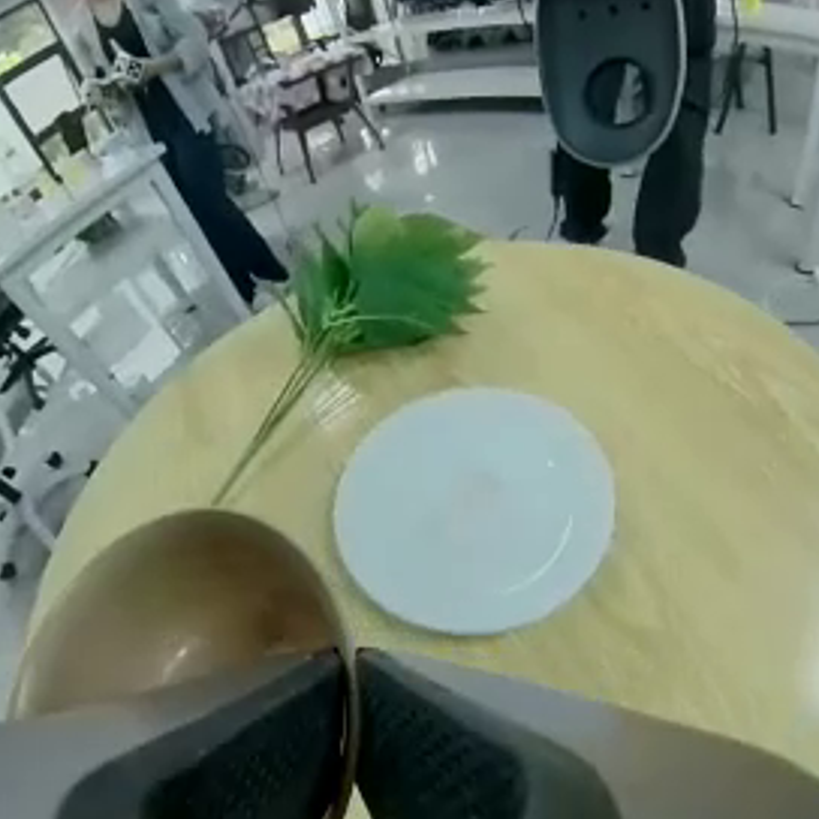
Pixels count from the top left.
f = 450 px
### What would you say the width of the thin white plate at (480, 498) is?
0.149m

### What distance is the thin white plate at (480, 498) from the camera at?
0.236m

